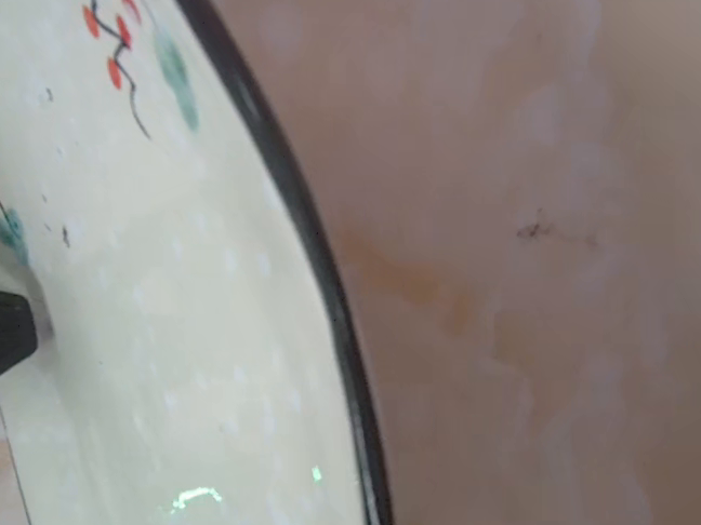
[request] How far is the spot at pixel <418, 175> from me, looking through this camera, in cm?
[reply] ~16.0 cm.
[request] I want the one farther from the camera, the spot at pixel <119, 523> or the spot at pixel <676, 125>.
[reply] The spot at pixel <119, 523>.
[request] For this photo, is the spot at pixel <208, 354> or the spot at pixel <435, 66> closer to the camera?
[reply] The spot at pixel <208, 354>.
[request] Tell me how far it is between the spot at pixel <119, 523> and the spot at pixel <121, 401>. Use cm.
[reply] ~3.0 cm.
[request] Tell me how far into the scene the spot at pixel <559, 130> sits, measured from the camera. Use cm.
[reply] ~14.2 cm.
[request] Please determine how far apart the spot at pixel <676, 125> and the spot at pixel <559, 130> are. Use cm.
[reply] ~2.2 cm.
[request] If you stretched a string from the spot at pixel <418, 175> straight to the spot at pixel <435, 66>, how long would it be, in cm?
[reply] ~2.2 cm.
